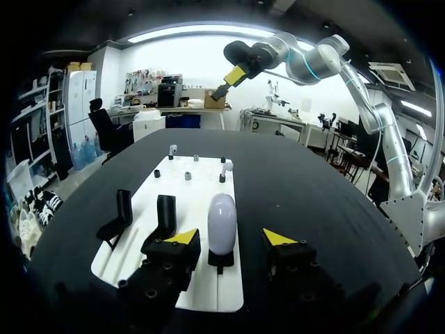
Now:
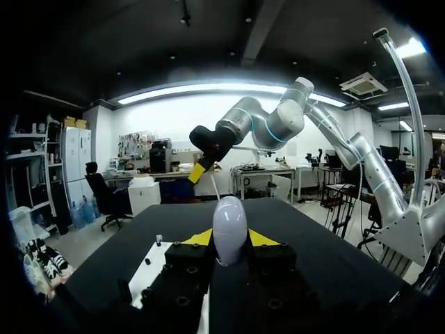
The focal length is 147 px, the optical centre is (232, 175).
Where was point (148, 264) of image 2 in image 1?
[157, 176]
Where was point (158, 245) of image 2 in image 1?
[170, 158]
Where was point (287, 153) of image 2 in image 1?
[300, 107]
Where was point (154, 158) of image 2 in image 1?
[162, 93]
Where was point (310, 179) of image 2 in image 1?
[318, 139]
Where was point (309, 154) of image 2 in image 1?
[322, 115]
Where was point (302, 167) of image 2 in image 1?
[312, 125]
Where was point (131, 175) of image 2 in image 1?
[136, 109]
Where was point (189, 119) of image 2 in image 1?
[205, 59]
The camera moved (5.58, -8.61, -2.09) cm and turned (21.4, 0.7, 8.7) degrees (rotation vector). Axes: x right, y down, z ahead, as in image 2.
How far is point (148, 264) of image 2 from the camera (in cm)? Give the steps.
In image 1: (157, 176)
Lens distortion: too large to triangulate
Estimated depth: about 23.9 cm
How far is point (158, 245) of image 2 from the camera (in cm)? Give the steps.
In image 1: (170, 158)
Lens distortion: too large to triangulate
Estimated depth: about 31.9 cm
